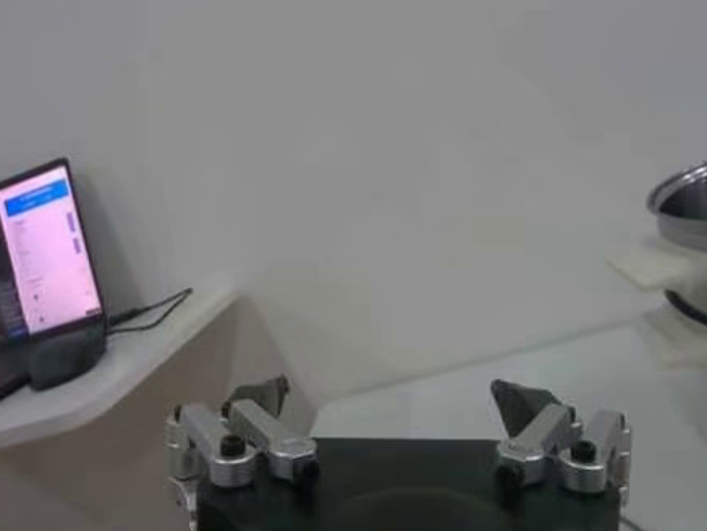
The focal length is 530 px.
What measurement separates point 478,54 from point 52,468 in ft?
3.090

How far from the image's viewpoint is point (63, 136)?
30.71 inches

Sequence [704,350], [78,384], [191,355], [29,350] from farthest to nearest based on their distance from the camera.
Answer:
[191,355]
[29,350]
[78,384]
[704,350]

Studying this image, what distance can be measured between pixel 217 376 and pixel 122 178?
1.069 feet

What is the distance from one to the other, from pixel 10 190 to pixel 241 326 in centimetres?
39.0

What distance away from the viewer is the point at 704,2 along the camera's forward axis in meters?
0.580

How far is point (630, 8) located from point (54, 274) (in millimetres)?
833

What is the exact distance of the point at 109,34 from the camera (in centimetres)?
72.8

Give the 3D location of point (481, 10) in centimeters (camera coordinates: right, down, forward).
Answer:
(15.4, -30.7, 63.0)

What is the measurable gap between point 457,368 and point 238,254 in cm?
35.0

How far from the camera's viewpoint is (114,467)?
898 millimetres

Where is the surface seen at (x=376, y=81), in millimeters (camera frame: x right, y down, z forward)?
(29, -234, 676)

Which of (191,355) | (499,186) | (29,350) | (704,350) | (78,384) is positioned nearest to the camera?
(704,350)

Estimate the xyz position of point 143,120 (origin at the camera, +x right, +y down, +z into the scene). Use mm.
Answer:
(-294, -203, 751)

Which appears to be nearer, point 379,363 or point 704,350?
point 704,350

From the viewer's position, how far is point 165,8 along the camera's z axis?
2.313 ft

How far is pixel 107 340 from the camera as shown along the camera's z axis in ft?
2.251

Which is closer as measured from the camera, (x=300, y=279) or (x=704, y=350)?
(x=704, y=350)

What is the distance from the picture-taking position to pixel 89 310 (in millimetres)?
768

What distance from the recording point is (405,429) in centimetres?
64.2

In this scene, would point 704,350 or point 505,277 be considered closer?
point 704,350

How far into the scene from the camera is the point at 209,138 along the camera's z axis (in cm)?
73.9

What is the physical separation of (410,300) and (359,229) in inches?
4.76
